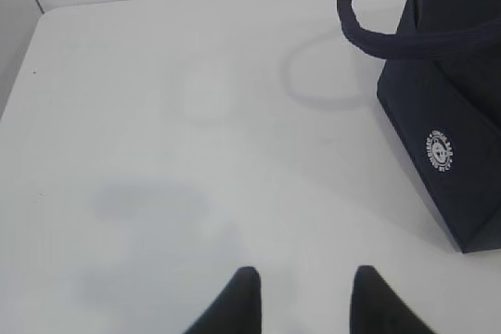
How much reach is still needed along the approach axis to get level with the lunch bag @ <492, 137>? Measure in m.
0.220

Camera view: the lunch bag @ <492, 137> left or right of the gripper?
right

